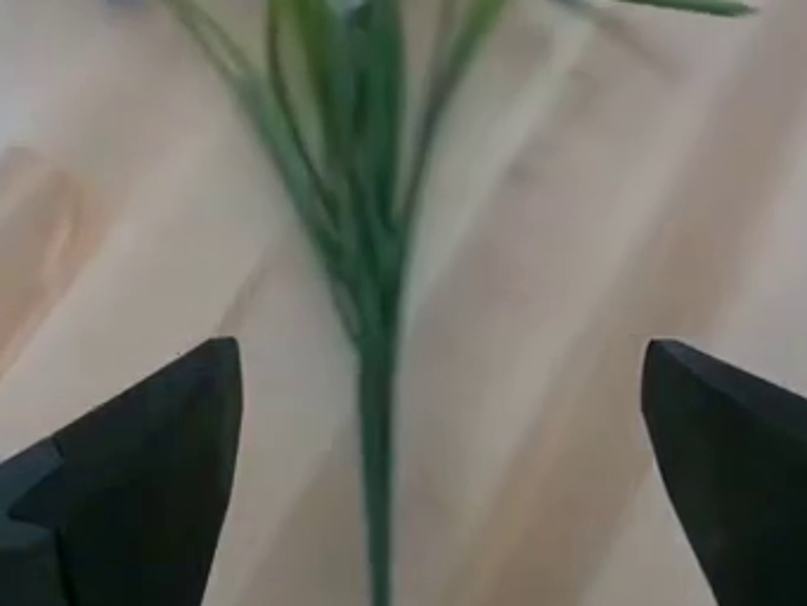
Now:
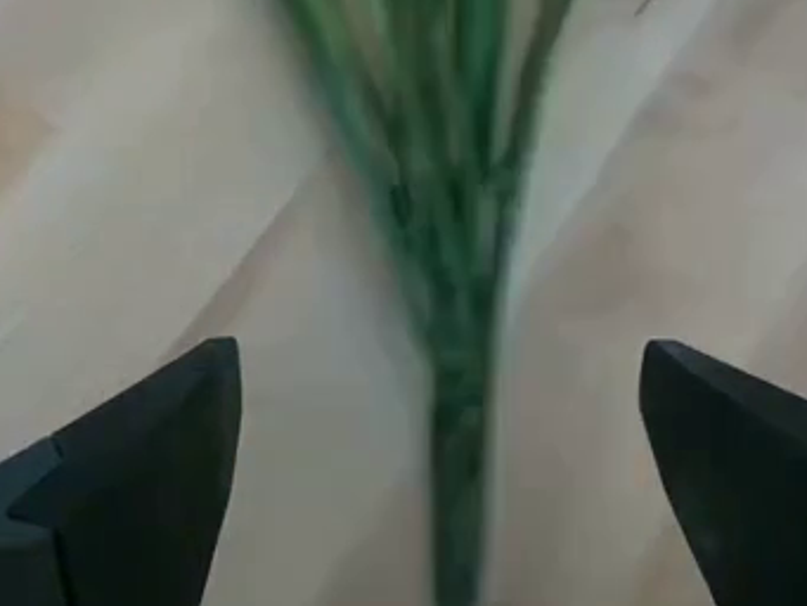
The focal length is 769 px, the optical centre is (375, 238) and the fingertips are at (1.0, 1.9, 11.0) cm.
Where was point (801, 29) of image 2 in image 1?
[621, 101]
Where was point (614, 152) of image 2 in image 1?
[486, 200]
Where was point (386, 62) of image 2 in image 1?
[323, 159]
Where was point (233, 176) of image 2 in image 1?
[231, 240]
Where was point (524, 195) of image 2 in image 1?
[415, 237]
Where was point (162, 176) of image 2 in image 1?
[188, 242]
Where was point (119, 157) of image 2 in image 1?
[162, 230]
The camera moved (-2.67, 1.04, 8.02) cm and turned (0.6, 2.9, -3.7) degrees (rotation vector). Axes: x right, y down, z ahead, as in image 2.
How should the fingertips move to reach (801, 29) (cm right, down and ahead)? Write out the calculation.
Same point in image 1: (621, 101)
Lens distortion: small
With the camera's turn undone = (621, 101) rotated by (-0.6, -2.9, 3.7) degrees = (586, 126)
Parallax in x = 586 - 801 = -215 px
Pixels from centre = 586 - 375 = 211 px
Depth = (focal length · move right - pixels from centre · move ahead) / parallax = (769 · (-2.67) - 211 · 8.02) / (-215) = (-2053.23 - 1692.22) / (-215) = -3745.45 / (-215) = 17.4 cm
Right of the camera = (x - centre x) · depth / focal length = (801 - 375) · 17.4 / 769 = 9.6 cm
Down from the camera = (y - centre y) · depth / focal length = (29 - 238) · 17.4 / 769 = -4.7 cm
From the fingertips = (right, down, depth) - fingertips = (9.6, -4.7, 17.4) - (1.0, 1.9, 11.0) = (8.6, -6.6, 6.4) cm
If I closed now, would that point be between the fingertips? no
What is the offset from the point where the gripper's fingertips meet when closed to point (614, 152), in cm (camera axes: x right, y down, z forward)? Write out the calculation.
Same point in image 1: (486, 200)
Lens distortion: small
With the camera's turn undone = (486, 200) rotated by (-0.6, -2.9, 3.7) degrees = (448, 214)
Parallax in x = 448 - 614 = -166 px
Pixels from centre = 448 - 375 = 73 px
Depth = (focal length · move right - pixels from centre · move ahead) / parallax = (769 · (-2.67) - 73 · 8.02) / (-166) = (-2053.23 - 585.46) / (-166) = -2638.69 / (-166) = 15.9 cm
Right of the camera = (x - centre x) · depth / focal length = (614 - 375) · 15.9 / 769 = 4.9 cm
Down from the camera = (y - centre y) · depth / focal length = (152 - 238) · 15.9 / 769 = -1.8 cm
From the fingertips = (right, down, depth) - fingertips = (4.9, -1.8, 15.9) - (1.0, 1.9, 11.0) = (3.9, -3.7, 4.9) cm
If I closed now, would that point be between the fingertips? no
